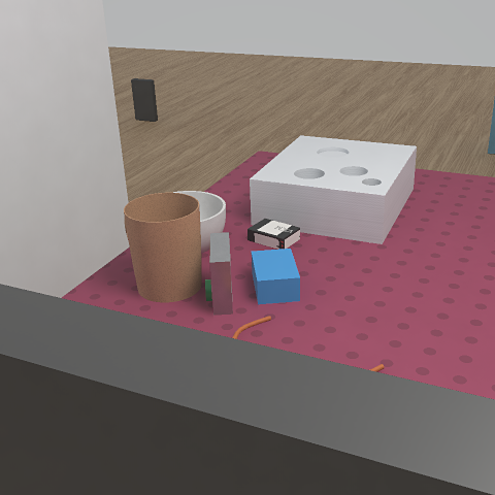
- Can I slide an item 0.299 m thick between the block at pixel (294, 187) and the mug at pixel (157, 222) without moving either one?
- No.
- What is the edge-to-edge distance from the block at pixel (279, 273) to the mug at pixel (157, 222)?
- 0.062 m.
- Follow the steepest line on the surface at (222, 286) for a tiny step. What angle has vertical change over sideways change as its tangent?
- 90°.
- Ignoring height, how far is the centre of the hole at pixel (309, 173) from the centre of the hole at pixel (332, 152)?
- 0.101 m.
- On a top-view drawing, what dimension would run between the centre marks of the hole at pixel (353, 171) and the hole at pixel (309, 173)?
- 0.064 m.
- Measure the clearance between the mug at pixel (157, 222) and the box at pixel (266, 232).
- 0.113 m.
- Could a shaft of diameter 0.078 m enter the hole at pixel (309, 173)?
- No.
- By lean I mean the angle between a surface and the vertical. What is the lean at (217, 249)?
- 90°.
